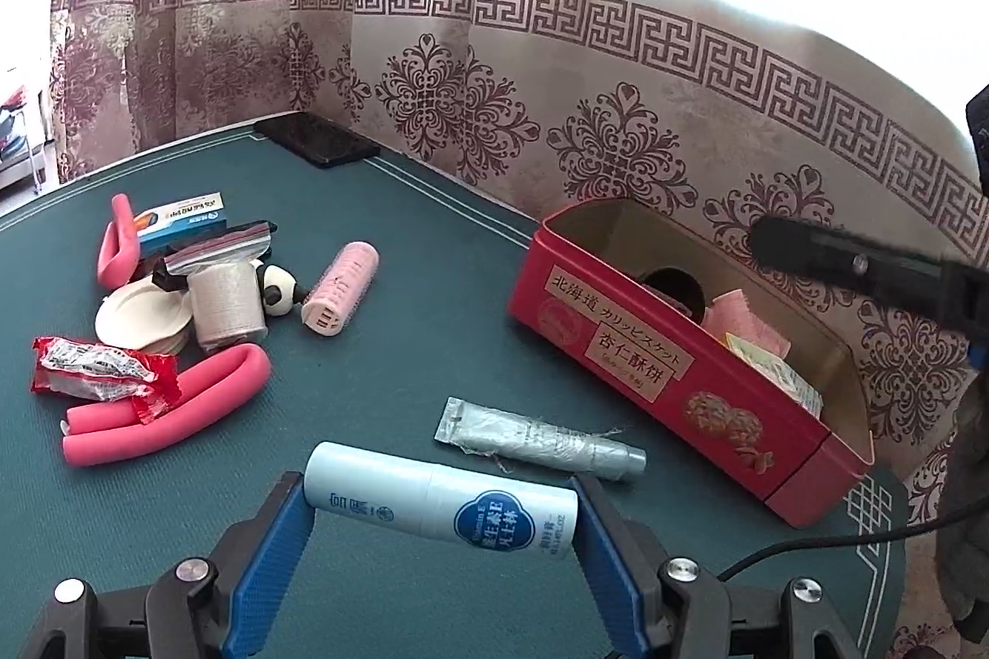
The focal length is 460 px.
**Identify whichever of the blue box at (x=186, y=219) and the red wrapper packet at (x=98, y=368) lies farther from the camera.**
the blue box

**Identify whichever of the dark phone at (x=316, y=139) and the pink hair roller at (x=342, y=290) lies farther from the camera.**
the dark phone

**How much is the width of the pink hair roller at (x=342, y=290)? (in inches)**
1.1 in

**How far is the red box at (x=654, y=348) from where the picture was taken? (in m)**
0.222 m

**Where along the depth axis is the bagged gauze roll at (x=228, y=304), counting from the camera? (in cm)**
21.9 cm

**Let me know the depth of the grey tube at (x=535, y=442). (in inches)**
8.5 in

